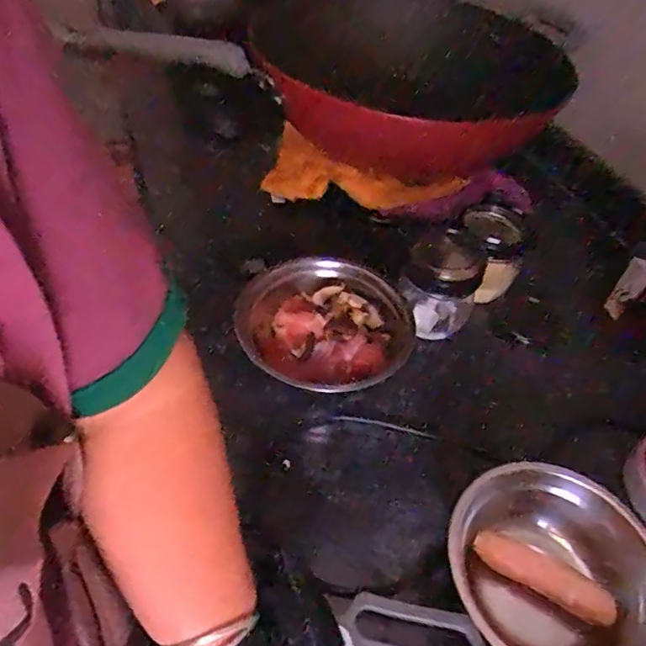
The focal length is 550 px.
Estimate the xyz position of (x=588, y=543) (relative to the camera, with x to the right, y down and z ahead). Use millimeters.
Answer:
(190, 158, 391)

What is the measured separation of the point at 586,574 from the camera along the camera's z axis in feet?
1.26

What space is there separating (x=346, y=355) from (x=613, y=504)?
0.778ft

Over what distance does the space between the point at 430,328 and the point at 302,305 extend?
131mm

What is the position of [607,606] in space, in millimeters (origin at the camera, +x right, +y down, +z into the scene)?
(195, 194, 373)

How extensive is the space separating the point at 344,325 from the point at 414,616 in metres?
0.24

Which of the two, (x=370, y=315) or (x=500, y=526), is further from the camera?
(x=370, y=315)

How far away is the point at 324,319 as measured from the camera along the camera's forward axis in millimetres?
517

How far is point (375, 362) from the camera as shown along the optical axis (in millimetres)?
490

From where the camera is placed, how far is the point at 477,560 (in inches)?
16.11

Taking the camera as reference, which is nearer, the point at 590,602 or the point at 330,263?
the point at 590,602

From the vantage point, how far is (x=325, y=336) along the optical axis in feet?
1.68

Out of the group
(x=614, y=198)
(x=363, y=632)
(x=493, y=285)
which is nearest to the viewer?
(x=363, y=632)

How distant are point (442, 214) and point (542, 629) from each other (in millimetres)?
405

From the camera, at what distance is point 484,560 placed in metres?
0.41

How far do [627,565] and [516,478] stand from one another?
0.09 meters

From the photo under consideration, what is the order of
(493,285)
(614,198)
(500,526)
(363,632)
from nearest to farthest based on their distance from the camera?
1. (363,632)
2. (500,526)
3. (614,198)
4. (493,285)

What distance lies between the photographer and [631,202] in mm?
479

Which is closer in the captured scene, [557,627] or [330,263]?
[557,627]

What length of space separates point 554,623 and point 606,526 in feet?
0.26

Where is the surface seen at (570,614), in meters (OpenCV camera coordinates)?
(0.174, 0.205, 0.384)

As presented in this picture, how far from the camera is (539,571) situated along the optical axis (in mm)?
394

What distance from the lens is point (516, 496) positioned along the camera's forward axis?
0.41 m
